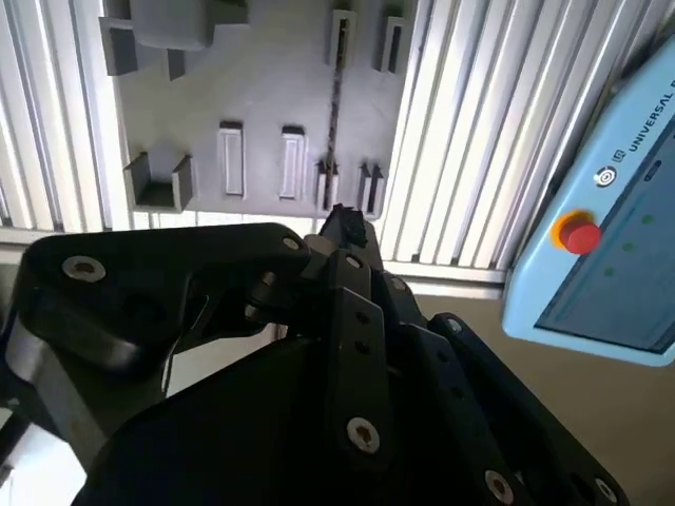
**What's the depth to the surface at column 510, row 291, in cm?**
38.8 cm

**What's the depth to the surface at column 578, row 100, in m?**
0.334 m

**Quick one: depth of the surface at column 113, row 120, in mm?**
315 mm

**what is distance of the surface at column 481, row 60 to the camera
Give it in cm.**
31.2 cm

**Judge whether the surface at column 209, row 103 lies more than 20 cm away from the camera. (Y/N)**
Y

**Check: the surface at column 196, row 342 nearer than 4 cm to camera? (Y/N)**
N

